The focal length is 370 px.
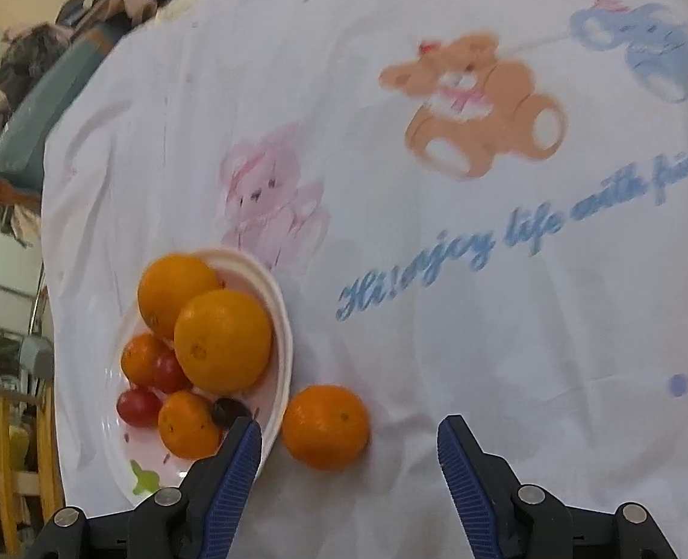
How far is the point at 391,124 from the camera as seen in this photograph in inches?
9.03

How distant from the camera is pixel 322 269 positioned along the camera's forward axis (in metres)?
0.22

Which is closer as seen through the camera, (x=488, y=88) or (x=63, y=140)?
(x=488, y=88)

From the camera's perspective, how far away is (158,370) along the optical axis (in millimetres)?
237

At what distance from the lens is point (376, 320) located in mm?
193

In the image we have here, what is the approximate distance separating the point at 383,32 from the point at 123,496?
0.45 metres

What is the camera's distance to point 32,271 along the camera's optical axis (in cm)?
187.4

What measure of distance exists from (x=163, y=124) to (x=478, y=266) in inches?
16.04

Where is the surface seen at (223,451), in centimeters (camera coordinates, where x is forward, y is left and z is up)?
(9.2, 3.4, -4.7)

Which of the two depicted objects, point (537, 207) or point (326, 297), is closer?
point (537, 207)

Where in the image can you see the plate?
(280, 375)

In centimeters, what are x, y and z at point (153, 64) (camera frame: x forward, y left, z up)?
(49.1, 31.4, 37.3)

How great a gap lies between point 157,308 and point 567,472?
0.25 meters

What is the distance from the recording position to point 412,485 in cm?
15.0

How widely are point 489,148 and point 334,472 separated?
0.20 m

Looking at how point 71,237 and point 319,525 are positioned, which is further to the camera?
point 71,237

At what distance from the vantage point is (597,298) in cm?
14.3

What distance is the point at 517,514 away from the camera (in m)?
0.06
